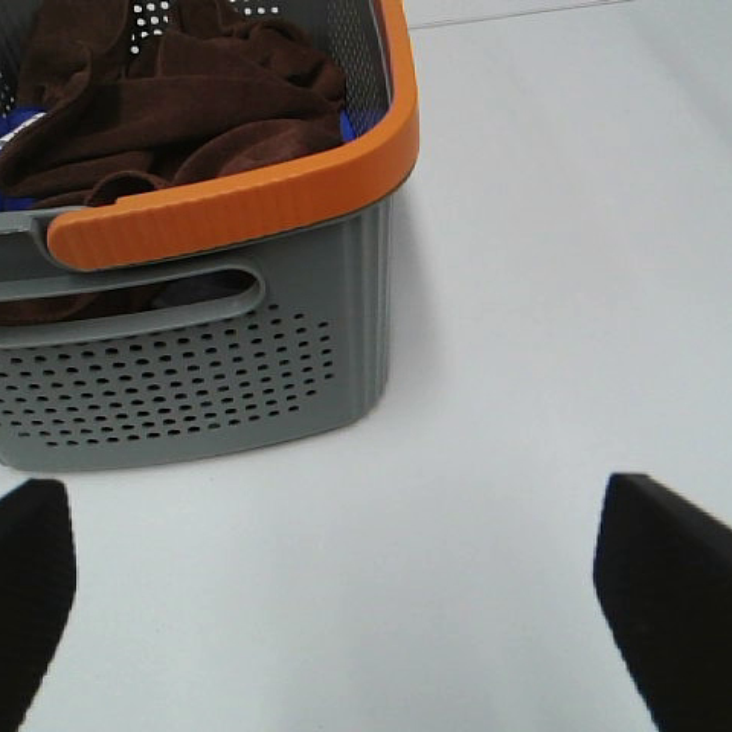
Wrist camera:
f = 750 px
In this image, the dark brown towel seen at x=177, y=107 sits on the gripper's left.
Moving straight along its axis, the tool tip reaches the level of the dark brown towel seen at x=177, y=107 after 0.34 m.
